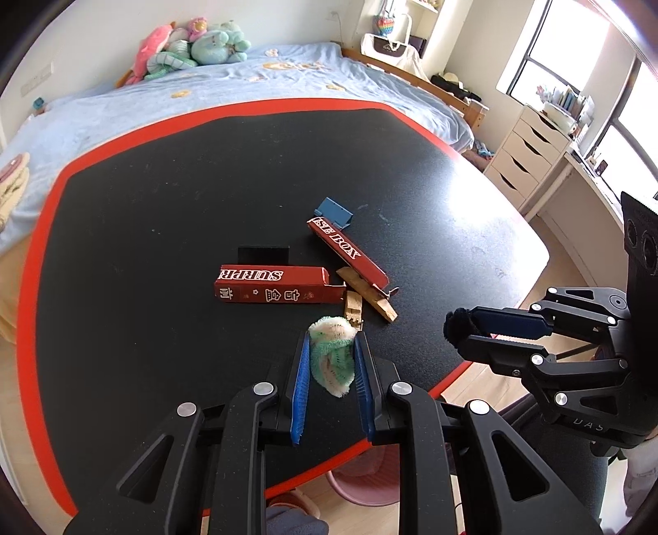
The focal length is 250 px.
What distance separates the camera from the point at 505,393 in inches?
26.23

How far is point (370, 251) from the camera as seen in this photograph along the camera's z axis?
0.741 ft

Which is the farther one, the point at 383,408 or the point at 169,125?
the point at 169,125

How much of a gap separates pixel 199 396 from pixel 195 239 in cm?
13.1

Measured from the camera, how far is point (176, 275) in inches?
6.86

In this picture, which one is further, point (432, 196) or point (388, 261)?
point (432, 196)

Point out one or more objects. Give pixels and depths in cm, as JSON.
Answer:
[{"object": "blue clip", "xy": [335, 212], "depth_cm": 23.0}, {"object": "black table", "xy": [165, 206], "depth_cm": 20.8}, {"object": "black clip", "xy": [263, 253], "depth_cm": 18.3}, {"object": "fluffy white-and-green wad", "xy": [332, 354], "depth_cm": 11.4}, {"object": "bed", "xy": [206, 95], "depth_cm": 52.4}]

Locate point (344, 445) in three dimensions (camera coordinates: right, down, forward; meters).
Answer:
(0.007, 0.106, 0.137)

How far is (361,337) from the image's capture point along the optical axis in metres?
0.110

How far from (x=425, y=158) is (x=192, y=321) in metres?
0.394

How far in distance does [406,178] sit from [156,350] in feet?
1.102

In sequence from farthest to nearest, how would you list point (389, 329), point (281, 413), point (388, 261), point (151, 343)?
point (388, 261) → point (389, 329) → point (151, 343) → point (281, 413)

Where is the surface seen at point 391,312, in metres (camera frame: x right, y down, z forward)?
(0.046, 0.026, 0.191)

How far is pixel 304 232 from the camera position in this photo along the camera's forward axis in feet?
0.731

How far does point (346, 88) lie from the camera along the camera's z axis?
72.6cm

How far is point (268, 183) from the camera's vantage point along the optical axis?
249mm

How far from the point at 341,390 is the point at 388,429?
0.057 metres

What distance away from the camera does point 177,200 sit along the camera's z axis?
0.702 feet
